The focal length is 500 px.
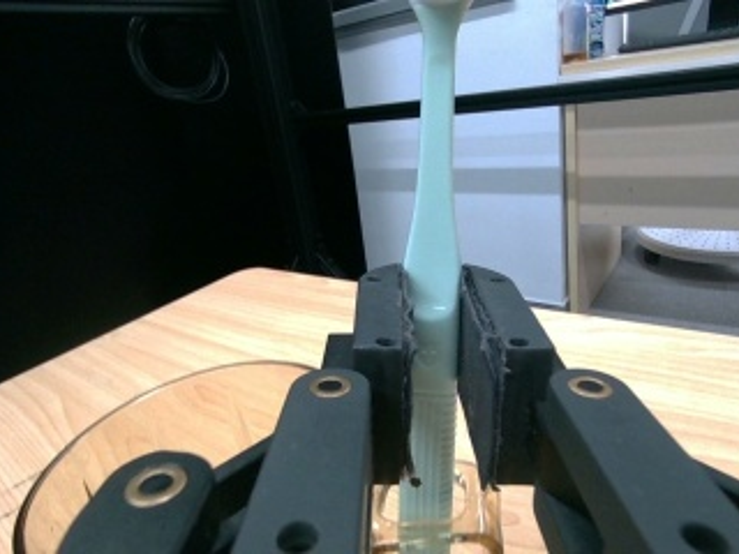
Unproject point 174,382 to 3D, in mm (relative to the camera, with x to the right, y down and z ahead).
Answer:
(-58, 31, 152)

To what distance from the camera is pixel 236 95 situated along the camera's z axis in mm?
1419

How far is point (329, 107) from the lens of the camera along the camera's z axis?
1.40 meters

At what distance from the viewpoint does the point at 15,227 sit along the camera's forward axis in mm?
1075

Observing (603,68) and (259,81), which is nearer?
(603,68)

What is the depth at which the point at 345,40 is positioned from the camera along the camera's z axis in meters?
1.47

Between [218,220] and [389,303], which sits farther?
[218,220]

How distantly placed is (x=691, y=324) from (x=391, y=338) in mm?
1541

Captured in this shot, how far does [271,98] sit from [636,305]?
1219mm

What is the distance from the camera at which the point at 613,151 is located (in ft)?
3.97

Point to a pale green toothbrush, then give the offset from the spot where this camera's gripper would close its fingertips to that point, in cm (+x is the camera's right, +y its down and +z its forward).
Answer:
(435,208), offset (0.0, -2.0, -1.1)

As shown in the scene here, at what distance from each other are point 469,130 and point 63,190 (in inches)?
39.76

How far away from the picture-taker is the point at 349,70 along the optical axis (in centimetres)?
150.1

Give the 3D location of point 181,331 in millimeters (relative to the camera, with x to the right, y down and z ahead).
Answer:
(-160, 46, 435)

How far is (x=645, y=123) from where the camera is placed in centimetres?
114.5

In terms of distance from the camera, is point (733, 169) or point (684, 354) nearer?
point (684, 354)

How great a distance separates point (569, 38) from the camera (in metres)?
1.17

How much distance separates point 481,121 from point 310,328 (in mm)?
1111
